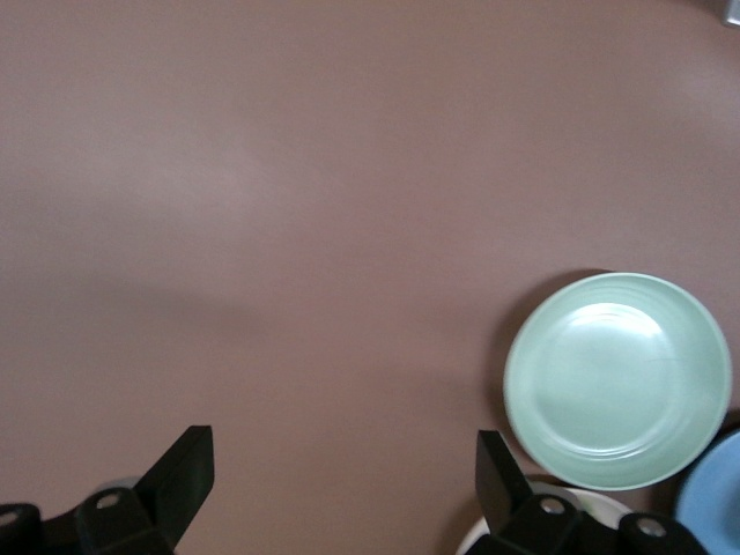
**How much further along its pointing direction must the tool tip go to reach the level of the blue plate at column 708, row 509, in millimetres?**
236 millimetres

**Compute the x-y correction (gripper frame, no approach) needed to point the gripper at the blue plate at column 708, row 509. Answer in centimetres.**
right 32.1 centimetres, then down 17.0 centimetres

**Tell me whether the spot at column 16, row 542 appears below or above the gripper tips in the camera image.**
below

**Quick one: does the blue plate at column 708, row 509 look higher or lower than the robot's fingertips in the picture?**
lower

